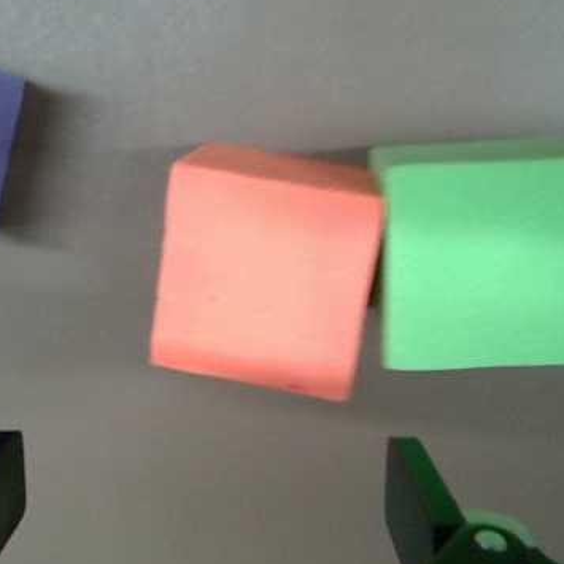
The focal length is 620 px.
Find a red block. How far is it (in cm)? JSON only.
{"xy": [274, 235], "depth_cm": 16.7}
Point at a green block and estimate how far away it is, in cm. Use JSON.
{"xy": [506, 229], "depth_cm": 16.0}
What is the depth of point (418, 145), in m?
0.214
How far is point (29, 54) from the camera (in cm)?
22.6
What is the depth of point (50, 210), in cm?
24.0
